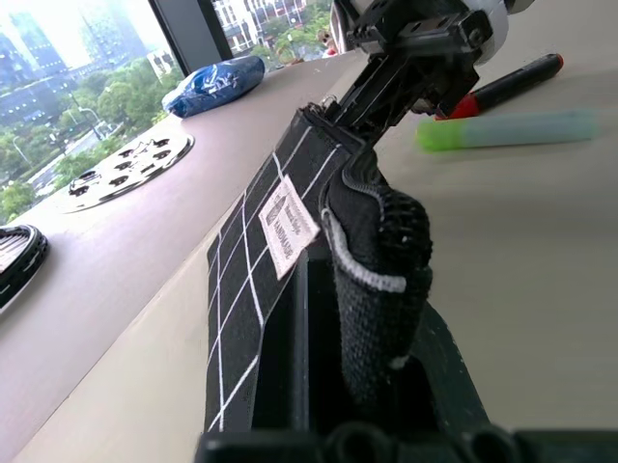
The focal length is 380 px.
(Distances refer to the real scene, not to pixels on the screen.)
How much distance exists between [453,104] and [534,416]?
0.158 meters

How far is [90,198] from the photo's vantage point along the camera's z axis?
0.451m

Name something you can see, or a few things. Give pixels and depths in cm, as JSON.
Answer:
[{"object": "red marker", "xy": [502, 87], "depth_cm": 30.2}, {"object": "white label", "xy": [291, 227], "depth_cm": 13.8}, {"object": "highlighter", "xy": [512, 130], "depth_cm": 24.7}]

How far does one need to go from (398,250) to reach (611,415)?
0.353ft

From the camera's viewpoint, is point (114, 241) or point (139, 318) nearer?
point (139, 318)

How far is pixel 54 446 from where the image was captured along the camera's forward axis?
165 mm

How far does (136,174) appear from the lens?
1.539 feet

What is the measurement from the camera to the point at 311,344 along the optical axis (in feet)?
0.208

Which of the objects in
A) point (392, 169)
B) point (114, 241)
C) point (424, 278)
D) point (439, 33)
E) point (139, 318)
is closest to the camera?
point (424, 278)

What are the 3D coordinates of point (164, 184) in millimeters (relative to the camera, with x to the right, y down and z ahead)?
(-156, -56, 416)

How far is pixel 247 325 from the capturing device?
0.137 m

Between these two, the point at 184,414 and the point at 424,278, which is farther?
the point at 184,414

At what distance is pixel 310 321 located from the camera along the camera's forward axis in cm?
6.6

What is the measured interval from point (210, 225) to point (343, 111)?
0.154m

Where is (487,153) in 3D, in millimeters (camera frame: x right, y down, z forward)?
(119, -55, 250)

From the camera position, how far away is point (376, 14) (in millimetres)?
179

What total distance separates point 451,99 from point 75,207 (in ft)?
1.391

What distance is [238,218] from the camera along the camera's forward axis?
0.636 ft
